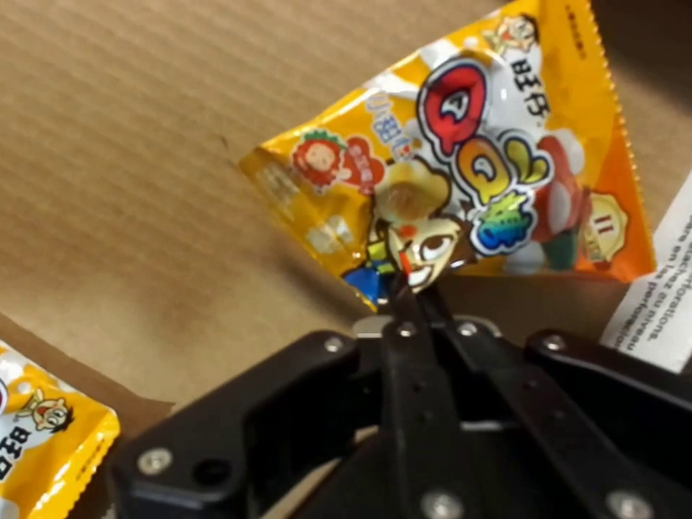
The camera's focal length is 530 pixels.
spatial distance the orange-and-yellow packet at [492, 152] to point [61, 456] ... 168 mm
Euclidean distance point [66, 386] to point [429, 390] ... 137 mm
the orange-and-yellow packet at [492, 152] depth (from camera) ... 140 mm
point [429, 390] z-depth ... 98 mm
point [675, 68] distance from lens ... 192 mm
